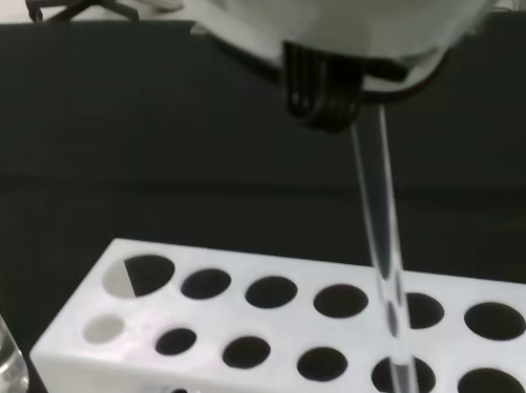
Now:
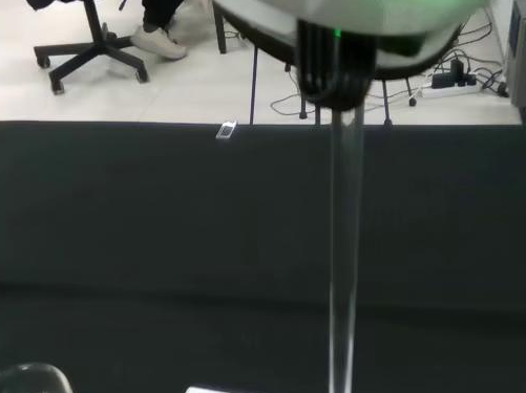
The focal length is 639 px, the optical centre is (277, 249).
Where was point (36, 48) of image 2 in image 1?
[27, 2]
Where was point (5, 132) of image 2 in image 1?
out of view
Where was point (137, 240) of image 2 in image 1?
[92, 130]
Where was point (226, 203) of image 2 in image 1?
[197, 92]
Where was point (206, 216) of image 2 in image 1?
[173, 105]
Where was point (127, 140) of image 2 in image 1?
[92, 37]
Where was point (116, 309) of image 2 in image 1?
[61, 197]
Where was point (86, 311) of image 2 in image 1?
[27, 200]
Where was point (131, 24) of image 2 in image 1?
out of view
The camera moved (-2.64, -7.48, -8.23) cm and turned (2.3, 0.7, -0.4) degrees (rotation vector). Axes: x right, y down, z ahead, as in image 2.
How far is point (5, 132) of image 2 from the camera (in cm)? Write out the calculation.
Same point in image 1: out of view, so can't triangulate
Depth by eye ≈ 88.0 cm
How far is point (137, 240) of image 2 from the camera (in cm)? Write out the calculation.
Same point in image 1: (92, 130)
Lens distortion: small
Corrected for the turn = (92, 130) rotated by (-2.3, -0.7, 0.4) degrees = (86, 155)
Disparity in y = 155 - 240 = -85 px
Pixels from centre = 155 - 249 = -94 px
Depth = (focal length × move down - pixels from centre × move ahead) / disparity = (639 × (-7.48) - (-94) × (-8.23)) / (-85) = (-4779.72 - 773.62) / (-85) = -5553.34 / (-85) = 65.3 cm
